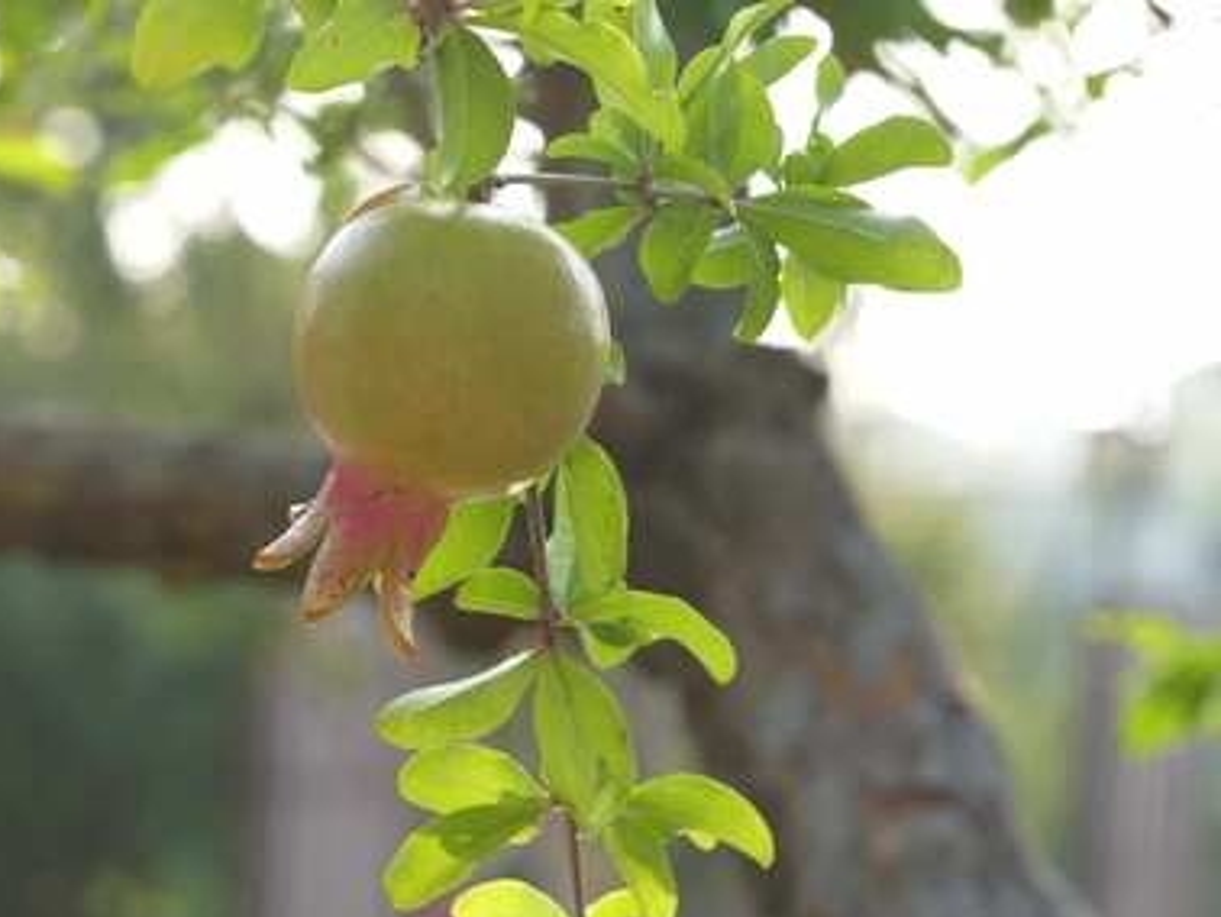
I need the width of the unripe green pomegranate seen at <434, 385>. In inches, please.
approx. 2.1 inches

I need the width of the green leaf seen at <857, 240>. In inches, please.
approx. 0.6 inches

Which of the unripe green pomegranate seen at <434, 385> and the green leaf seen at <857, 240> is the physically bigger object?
the unripe green pomegranate

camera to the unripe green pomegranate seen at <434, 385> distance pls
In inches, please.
approx. 26.1 inches

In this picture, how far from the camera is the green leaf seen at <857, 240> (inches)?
approx. 28.4 inches

